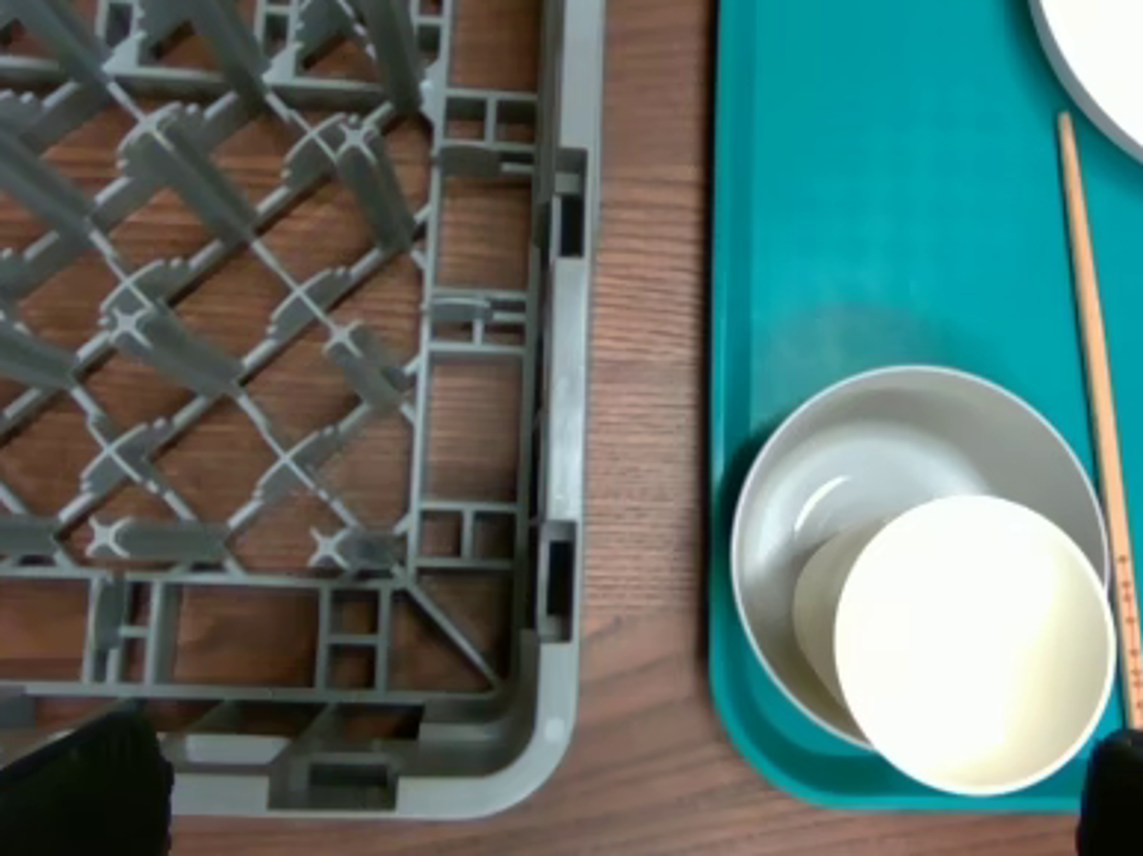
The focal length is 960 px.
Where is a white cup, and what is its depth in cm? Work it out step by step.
Pixel: (952, 615)
Opposite edges: (881, 523), (1064, 763)
Span in pixels = sqrt((1064 - 881)^2 + (763 - 523)^2) = 302 px
True span: about 7.8 cm
Depth = focal length * true span / span in pixels = 960 * 7.8 / 302 = 24.8 cm
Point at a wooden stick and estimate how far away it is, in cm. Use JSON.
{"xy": [1070, 140], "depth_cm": 36.4}
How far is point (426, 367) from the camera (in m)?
0.327
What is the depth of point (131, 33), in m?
0.323
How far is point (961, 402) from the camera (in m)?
0.308
